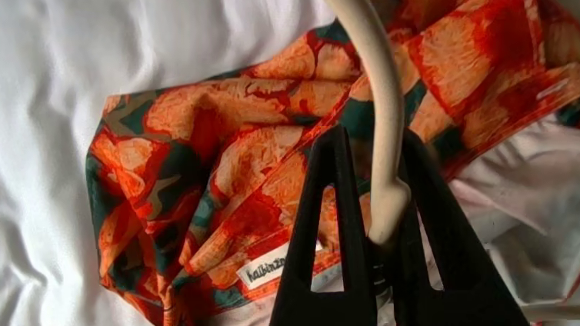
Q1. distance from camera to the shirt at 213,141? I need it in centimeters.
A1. ~31.8 cm

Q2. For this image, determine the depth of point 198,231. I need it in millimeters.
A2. ~314 mm

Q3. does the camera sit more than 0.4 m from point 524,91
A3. no

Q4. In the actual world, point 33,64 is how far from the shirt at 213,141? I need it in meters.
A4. ~0.148 m

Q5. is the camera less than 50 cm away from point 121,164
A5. yes

